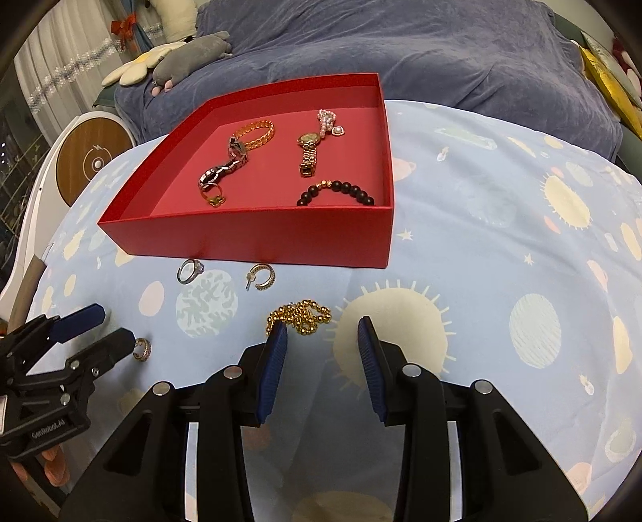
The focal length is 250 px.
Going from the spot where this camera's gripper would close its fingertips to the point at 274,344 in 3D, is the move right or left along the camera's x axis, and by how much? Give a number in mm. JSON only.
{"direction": "left", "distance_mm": 21}

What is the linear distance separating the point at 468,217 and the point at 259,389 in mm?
166

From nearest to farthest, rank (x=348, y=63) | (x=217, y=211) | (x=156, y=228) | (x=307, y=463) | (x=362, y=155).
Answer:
(x=307, y=463) < (x=217, y=211) < (x=156, y=228) < (x=362, y=155) < (x=348, y=63)

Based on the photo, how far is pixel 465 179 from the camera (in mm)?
171

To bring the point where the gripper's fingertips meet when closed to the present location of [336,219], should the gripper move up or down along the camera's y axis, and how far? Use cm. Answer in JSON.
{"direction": "up", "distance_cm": 5.6}

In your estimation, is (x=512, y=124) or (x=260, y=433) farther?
(x=512, y=124)

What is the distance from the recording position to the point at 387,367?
81 mm

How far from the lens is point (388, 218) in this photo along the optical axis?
0.350 feet

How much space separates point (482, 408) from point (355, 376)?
0.069 meters

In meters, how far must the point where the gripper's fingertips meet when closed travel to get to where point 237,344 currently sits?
0.051

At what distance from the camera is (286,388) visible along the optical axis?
0.375 feet

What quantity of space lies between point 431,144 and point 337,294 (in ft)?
0.565

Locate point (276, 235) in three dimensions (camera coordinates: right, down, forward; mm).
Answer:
(-24, -14, 133)

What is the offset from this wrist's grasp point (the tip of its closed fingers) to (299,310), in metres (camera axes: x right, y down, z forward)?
(-0.013, -0.009, 0.008)

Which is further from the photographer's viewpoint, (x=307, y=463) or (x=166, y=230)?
(x=166, y=230)

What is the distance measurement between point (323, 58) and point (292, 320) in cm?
78.2

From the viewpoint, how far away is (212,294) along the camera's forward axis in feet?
0.500

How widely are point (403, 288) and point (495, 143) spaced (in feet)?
0.689

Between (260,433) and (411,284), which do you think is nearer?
(260,433)

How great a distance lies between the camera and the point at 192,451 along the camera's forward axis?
0.095 m

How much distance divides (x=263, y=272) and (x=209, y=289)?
0.041 meters

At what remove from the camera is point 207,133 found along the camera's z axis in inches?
11.48

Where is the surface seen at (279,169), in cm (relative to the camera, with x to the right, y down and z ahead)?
(-3.8, -8.5, 21.6)

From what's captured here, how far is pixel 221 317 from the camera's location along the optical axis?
5.61 inches

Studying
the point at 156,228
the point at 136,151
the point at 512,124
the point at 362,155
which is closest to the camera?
the point at 156,228

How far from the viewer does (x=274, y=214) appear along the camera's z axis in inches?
4.66

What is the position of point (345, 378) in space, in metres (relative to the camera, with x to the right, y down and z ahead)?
(0.012, 0.058, 0.113)
